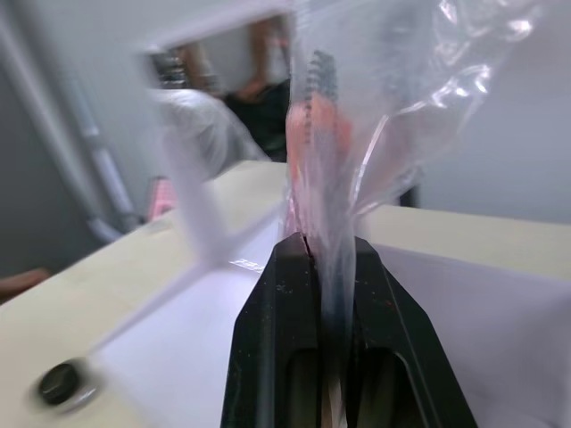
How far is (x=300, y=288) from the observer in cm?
6.5

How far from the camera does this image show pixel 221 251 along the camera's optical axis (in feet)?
1.113

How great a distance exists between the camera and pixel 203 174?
12.10 inches

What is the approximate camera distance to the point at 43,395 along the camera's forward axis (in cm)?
37.6

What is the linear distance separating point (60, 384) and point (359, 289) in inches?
17.64

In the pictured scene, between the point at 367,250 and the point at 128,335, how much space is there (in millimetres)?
263

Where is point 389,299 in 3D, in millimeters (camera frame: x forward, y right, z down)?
(64, 19, 17)

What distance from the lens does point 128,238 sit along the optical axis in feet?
2.445

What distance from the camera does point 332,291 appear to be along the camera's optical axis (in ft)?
0.220

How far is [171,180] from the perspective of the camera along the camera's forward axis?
0.955 ft

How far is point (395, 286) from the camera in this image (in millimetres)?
66

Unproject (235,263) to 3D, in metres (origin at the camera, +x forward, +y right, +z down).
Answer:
(0.332, -0.048, 0.052)

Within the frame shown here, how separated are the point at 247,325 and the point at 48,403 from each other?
1.450ft

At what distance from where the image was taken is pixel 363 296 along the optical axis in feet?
0.209

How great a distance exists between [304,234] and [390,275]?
0.021 metres

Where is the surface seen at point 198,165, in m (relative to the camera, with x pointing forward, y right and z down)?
(0.301, -0.074, -0.037)
